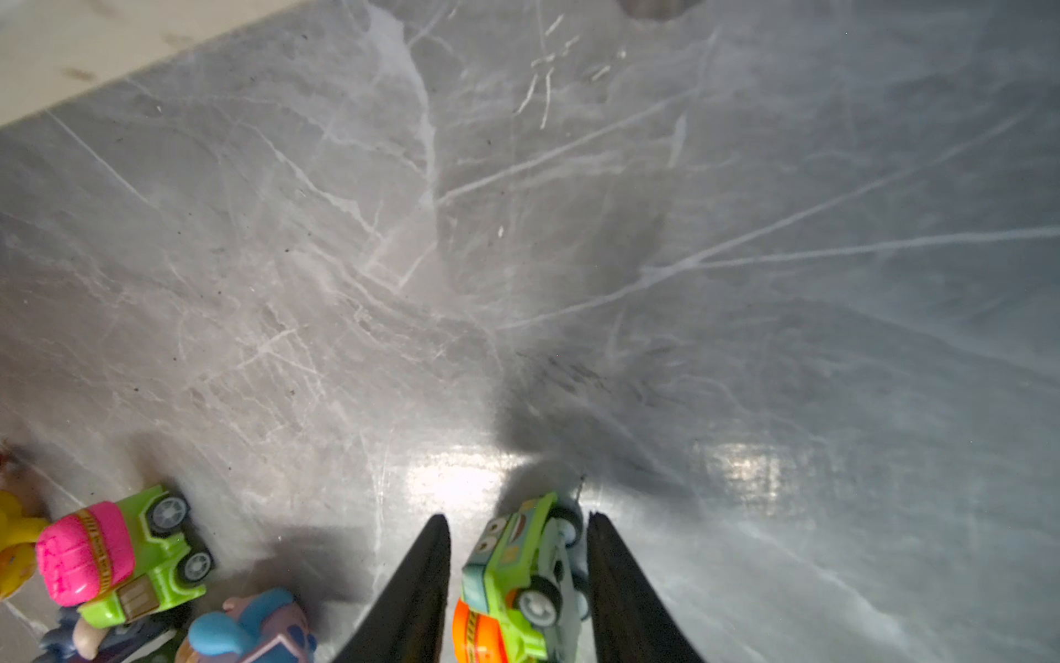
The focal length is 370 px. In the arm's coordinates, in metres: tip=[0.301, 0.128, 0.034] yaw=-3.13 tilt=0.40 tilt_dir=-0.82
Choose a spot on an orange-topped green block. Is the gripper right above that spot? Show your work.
Orange-topped green block: pixel (517, 579)
Where the gripper would land: (515, 527)
Error right in the picture: about 0.003 m
Error up in the picture: about -0.006 m
Picture right, in the arm's axes = (cos(yaw), sin(yaw)) = (cos(-3.13), sin(-3.13)) = (-1.000, -0.012)
Picture up, in the arm's axes = (-sin(yaw), cos(yaw)) = (0.012, -1.000)
Move = error right * picture right + error up * picture up = 0.003 * (-1.000, -0.012) + (-0.006) * (0.012, -1.000) = (-0.003, 0.006) m
Goal = tip + move = (0.301, 0.128) + (-0.003, 0.006) = (0.298, 0.134) m
Distance to move = sqrt((-0.003)^2 + 0.006^2) = 0.007 m
Lined up (within 0.02 m)? 0.007 < 0.02, so yes
